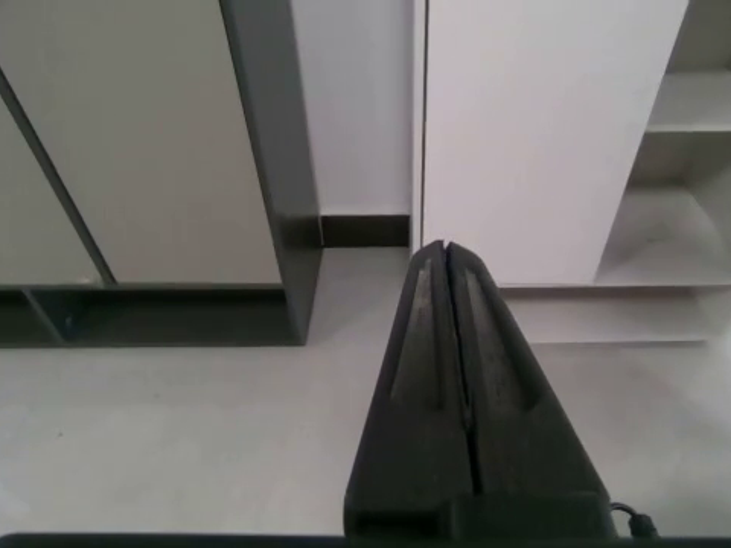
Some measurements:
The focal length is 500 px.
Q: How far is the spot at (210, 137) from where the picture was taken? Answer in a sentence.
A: The range from the camera to the spot at (210, 137) is 20.6 in.
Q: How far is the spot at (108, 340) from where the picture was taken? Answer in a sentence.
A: The range from the camera to the spot at (108, 340) is 29.8 in.
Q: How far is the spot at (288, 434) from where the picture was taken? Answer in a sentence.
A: The range from the camera to the spot at (288, 434) is 25.5 in.
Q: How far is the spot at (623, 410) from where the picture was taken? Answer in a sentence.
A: The range from the camera to the spot at (623, 410) is 25.3 in.
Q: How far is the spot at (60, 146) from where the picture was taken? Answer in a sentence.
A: The range from the camera to the spot at (60, 146) is 21.5 in.
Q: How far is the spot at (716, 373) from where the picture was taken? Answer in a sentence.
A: The range from the camera to the spot at (716, 373) is 26.5 in.
